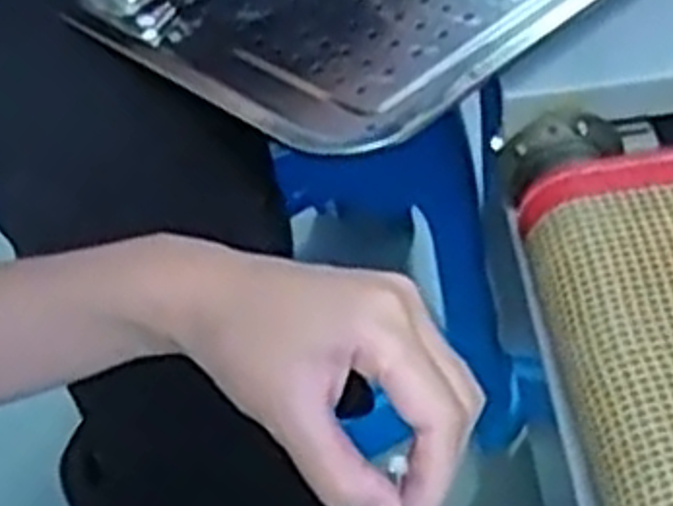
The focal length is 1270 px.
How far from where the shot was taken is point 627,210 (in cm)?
58.4

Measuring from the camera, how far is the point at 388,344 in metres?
0.39

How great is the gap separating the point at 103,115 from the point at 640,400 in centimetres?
34.3

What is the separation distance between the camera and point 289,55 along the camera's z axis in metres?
0.69

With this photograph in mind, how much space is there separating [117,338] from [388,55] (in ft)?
0.94

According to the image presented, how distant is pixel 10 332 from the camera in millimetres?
431

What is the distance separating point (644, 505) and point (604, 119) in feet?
0.72

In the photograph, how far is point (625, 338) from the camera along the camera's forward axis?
53.9cm

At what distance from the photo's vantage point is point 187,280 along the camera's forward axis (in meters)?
0.42

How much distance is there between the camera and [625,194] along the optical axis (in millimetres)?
588

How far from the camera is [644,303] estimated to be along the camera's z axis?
55.0 centimetres

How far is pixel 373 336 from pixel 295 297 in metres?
0.03

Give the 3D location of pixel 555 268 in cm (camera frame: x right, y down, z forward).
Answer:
(10.0, 0.7, 57.9)

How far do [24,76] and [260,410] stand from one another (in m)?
0.40

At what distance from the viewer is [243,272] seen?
1.379 ft

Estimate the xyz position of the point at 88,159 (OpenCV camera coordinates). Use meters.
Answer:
(-0.136, -0.051, 0.709)

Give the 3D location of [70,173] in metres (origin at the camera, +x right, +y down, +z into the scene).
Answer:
(-0.147, -0.044, 0.715)
